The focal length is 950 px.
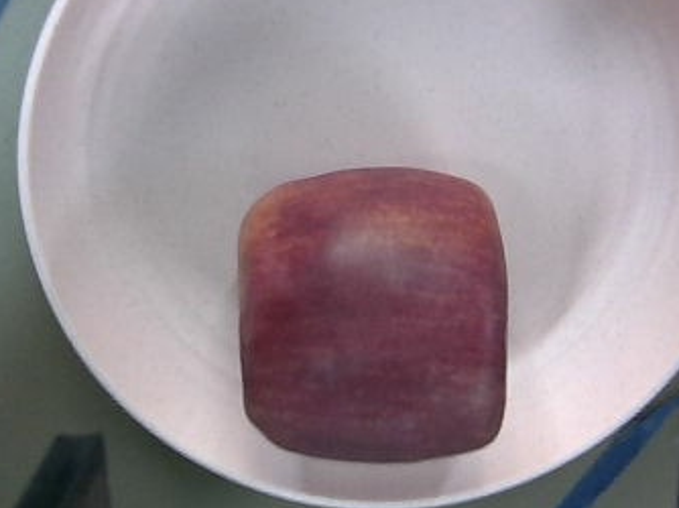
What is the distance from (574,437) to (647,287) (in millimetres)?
49

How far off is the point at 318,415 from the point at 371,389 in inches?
0.57

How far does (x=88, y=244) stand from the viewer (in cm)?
27.0

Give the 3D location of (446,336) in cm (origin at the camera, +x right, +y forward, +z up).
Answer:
(2.4, 21.3, -1.8)

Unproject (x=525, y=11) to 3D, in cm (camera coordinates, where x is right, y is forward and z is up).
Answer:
(5.1, 25.9, 6.6)

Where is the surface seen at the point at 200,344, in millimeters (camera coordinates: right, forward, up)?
(-42, 288, -27)

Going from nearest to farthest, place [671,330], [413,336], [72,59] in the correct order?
[413,336], [72,59], [671,330]

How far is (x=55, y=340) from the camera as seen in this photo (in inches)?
11.71

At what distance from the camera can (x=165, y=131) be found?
26.8 cm

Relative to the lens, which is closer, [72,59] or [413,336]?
[413,336]

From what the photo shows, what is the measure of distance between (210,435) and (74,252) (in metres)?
0.07

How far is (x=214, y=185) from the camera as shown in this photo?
0.905 feet

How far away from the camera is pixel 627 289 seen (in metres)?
0.28

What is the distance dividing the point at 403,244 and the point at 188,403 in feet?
0.33

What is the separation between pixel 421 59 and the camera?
265mm

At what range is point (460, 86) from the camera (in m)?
0.27

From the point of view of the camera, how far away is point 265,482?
0.28 meters

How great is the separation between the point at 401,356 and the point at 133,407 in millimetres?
97

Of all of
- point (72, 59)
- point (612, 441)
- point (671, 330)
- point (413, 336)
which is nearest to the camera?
point (413, 336)

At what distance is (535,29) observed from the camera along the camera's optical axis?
10.28 inches

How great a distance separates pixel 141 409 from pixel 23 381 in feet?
0.17

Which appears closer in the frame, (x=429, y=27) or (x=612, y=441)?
(x=429, y=27)

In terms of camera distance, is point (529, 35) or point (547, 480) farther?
point (547, 480)
